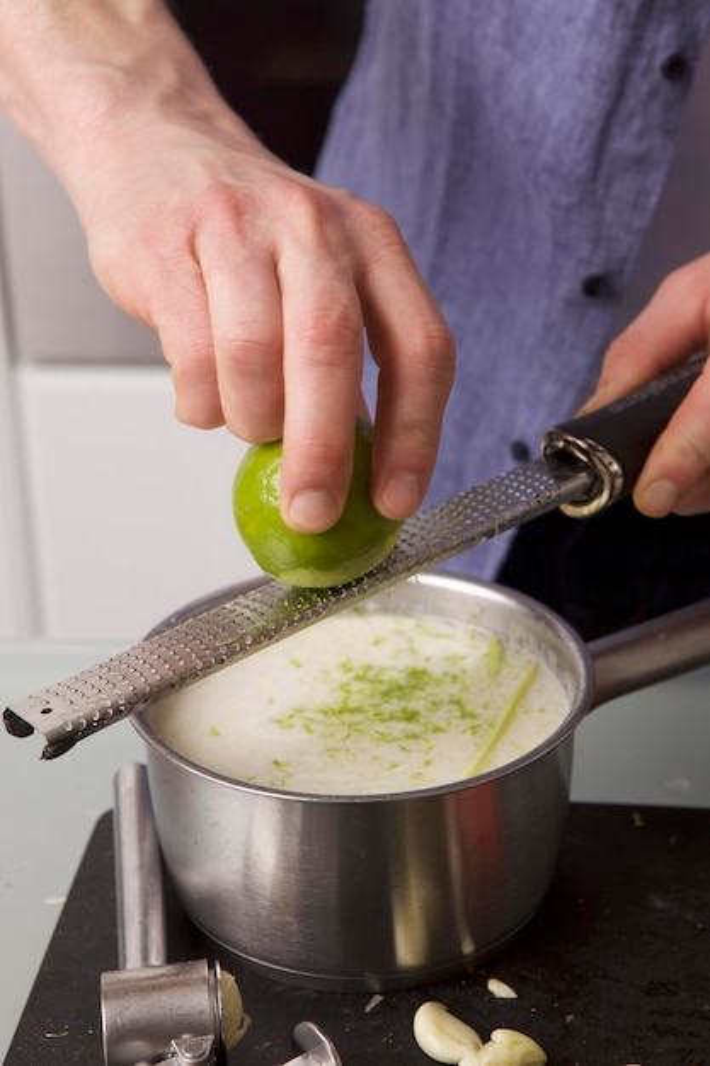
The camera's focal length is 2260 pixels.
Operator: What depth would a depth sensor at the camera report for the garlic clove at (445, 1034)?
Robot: 722 mm.
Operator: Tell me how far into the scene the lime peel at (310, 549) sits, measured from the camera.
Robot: 738 mm.
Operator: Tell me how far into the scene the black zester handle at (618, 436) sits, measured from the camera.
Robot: 821 mm.
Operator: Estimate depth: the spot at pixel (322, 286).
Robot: 713 mm.
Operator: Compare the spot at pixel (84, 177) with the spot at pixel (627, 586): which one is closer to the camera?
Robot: The spot at pixel (84, 177).
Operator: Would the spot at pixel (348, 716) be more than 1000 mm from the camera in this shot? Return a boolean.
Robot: False
